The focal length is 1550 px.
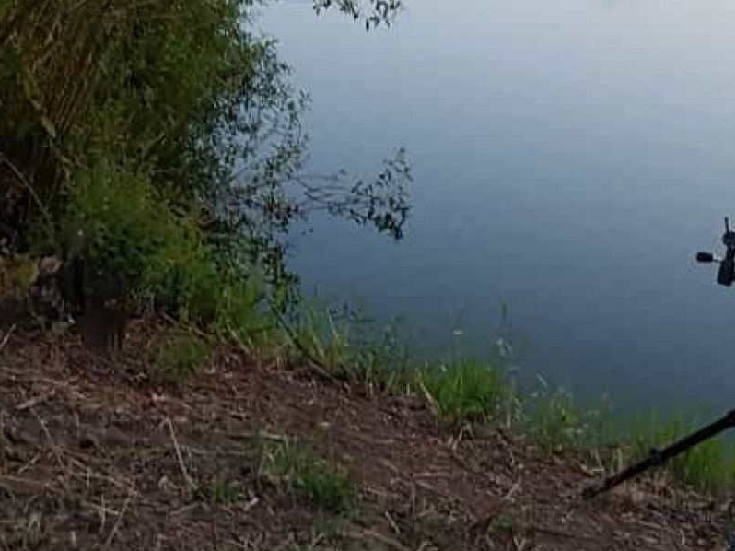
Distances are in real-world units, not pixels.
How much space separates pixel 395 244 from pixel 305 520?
18.1 ft

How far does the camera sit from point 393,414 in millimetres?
5259

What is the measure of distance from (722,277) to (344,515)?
1172 mm

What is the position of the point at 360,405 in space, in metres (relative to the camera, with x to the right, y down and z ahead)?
(-0.02, 0.44, 5.28)

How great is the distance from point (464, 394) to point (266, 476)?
2088 mm

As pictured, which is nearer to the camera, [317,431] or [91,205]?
[317,431]

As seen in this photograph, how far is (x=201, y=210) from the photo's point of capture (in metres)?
8.45

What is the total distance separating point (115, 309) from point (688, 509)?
6.37 ft

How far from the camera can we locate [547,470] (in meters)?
4.98

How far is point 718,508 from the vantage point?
488cm

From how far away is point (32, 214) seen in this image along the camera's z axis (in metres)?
6.66

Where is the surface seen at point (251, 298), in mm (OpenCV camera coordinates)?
(-474, 95, 6425)

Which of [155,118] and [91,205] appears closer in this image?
[91,205]

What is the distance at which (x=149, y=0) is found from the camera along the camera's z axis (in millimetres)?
6676

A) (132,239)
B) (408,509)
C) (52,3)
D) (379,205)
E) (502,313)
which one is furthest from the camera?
(379,205)

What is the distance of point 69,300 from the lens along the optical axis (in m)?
5.09

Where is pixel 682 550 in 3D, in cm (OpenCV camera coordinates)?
(89, 78, 438)

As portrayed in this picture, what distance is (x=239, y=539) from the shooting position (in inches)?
137

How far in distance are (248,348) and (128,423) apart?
155 centimetres

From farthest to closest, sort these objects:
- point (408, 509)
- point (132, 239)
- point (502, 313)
1. point (502, 313)
2. point (132, 239)
3. point (408, 509)

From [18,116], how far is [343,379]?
1.87 m

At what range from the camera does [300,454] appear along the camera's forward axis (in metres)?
4.03
